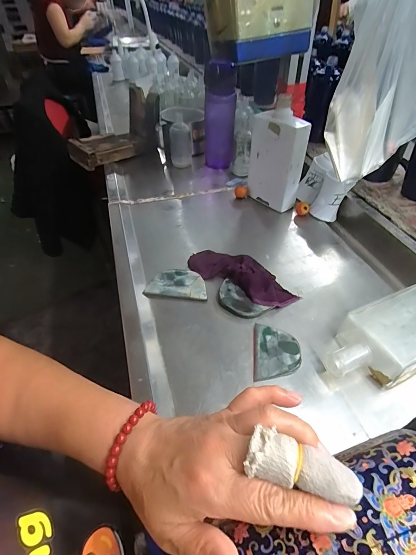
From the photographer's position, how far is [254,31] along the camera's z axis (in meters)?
0.504

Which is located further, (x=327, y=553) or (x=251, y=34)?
(x=251, y=34)

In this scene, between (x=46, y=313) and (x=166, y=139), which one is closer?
(x=166, y=139)

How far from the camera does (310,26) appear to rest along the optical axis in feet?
1.688

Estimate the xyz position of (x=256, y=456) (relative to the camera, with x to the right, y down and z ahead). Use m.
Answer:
(0.028, 0.103, 0.180)

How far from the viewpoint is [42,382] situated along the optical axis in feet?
0.901

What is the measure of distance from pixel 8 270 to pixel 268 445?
1729 mm

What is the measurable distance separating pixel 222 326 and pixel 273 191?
0.339m

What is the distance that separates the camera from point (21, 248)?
1.618m

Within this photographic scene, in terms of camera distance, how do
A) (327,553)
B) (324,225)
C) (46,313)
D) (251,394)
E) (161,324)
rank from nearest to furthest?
(327,553) < (251,394) < (161,324) < (324,225) < (46,313)

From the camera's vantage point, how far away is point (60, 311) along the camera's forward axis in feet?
4.126

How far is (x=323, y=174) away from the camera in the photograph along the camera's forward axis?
637 mm

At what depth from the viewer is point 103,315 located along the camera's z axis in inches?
48.67

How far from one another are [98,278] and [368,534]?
1476 mm

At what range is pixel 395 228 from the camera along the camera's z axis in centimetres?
55.9

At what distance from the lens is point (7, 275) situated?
61.23 inches

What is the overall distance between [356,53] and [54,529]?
0.553 m

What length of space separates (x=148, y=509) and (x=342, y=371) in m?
0.265

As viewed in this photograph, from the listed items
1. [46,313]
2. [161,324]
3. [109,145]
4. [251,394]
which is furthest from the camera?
[46,313]

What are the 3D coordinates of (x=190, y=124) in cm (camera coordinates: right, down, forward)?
(-4.7, -40.9, 83.3)

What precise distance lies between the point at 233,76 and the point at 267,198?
12.12 inches

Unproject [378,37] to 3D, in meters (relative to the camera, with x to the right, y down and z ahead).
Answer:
(0.201, -0.282, 0.367)

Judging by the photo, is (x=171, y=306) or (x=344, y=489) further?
(x=171, y=306)
